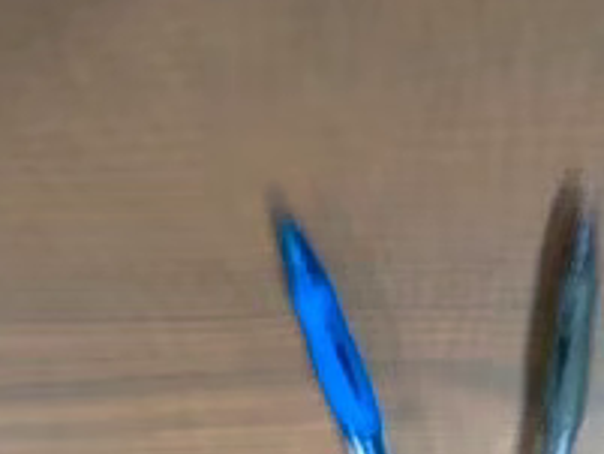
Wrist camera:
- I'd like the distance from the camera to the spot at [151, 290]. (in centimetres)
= 25.7
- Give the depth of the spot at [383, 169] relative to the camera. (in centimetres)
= 24.8
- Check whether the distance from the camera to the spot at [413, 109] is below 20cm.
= no
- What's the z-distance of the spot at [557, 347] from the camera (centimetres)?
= 23.7
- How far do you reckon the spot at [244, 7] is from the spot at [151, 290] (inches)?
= 3.0
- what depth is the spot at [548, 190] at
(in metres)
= 0.244
